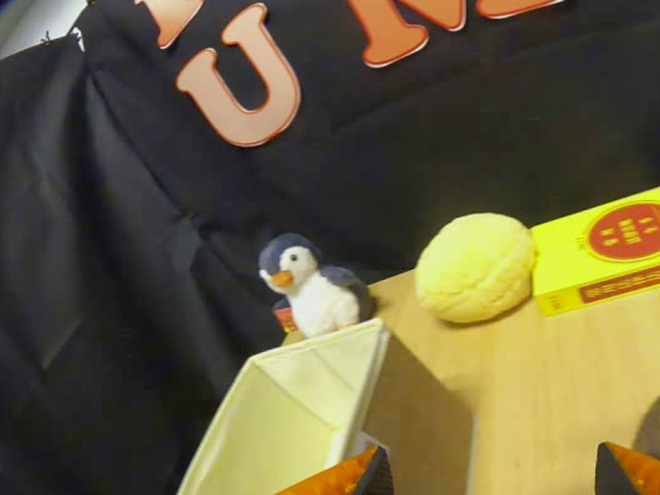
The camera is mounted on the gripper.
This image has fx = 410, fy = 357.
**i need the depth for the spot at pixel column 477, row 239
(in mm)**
around 455 millimeters

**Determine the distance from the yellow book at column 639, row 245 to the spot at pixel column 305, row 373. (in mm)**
around 404 millimeters

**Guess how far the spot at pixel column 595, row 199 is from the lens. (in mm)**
around 586 millimeters

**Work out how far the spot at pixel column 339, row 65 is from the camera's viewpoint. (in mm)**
around 665 millimeters

